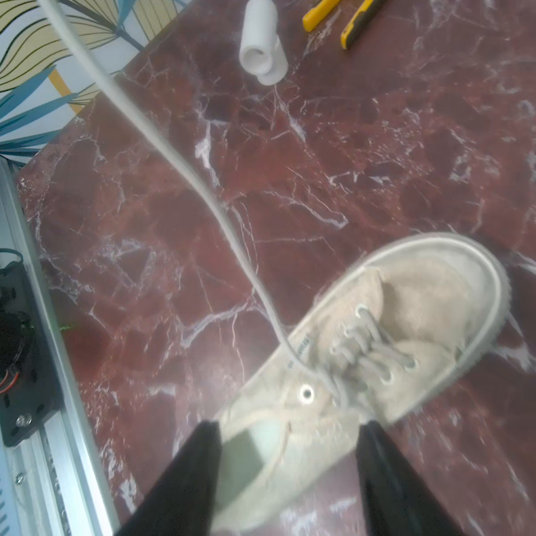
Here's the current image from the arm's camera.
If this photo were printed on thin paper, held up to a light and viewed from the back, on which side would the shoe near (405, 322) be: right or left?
left
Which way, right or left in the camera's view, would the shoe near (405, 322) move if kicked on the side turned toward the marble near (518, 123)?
left
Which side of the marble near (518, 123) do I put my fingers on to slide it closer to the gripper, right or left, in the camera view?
right
